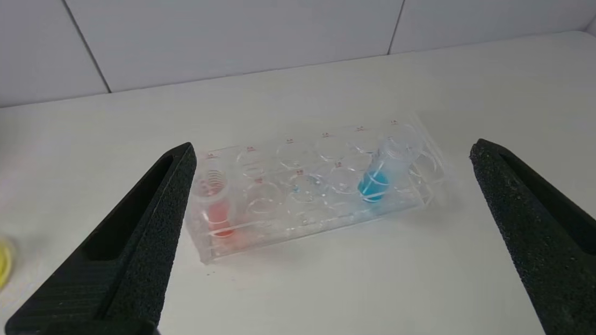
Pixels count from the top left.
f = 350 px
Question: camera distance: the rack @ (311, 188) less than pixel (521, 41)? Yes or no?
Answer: yes

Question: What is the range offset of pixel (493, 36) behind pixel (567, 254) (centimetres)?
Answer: approx. 50.1 cm

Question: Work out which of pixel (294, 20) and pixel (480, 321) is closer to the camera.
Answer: pixel (480, 321)

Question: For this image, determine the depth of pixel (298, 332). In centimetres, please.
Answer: approx. 30.9 cm

